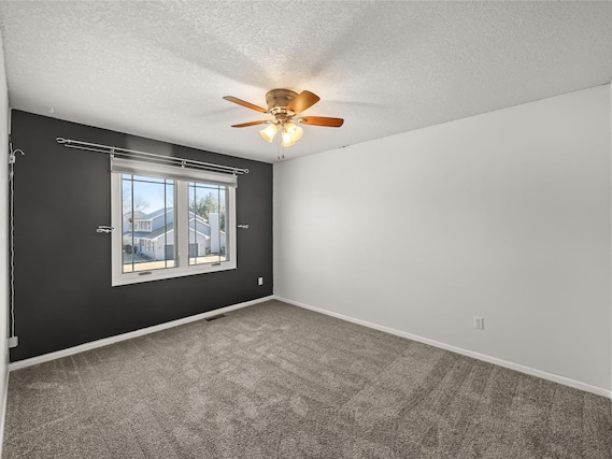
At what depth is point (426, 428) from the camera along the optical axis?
74.4 inches

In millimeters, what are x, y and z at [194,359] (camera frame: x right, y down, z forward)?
(-1079, 1263, 2908)

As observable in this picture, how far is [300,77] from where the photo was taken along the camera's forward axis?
6.92ft

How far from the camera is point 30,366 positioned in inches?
111

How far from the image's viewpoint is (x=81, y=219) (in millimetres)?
3157

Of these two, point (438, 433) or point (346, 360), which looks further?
point (346, 360)

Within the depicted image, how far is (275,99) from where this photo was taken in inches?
87.5

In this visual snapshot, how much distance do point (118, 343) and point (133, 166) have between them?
6.55 ft

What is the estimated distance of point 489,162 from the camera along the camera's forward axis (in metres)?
2.70

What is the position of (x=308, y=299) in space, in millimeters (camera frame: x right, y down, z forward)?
(43, 1080, 4542)

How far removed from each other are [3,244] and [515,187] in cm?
413

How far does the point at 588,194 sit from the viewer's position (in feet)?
7.20

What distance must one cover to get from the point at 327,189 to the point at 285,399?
2765 mm

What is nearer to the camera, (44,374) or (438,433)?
(438,433)

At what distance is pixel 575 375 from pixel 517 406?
0.70 metres

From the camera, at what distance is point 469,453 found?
1681 mm

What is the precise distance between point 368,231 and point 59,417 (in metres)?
3.23

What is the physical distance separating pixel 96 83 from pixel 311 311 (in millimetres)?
3538

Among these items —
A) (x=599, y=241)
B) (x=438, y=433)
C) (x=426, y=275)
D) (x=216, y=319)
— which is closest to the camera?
(x=438, y=433)

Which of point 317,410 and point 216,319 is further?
point 216,319

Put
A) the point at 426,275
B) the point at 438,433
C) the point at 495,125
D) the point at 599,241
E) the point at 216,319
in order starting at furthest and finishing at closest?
the point at 216,319
the point at 426,275
the point at 495,125
the point at 599,241
the point at 438,433

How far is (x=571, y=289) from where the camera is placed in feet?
7.49

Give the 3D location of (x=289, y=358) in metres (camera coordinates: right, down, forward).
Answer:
(-0.15, 1.27, 2.90)
